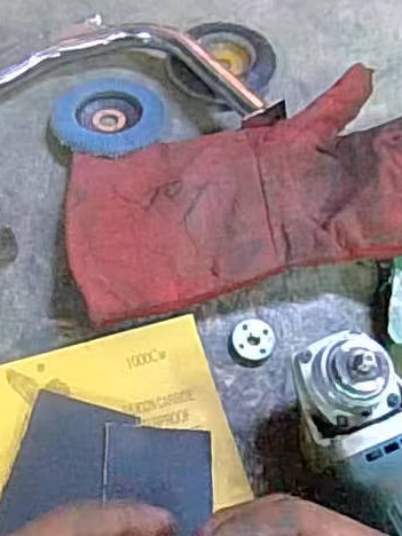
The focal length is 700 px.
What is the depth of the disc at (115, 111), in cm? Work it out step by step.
Edges: (48, 120), (168, 120)
Real span ≈ 10.1 cm
Apparent span = 168 − 48 = 120 px
Depth = focal length × real span ÷ apparent span = 700 × 10.1 ÷ 120 = 58.9 cm
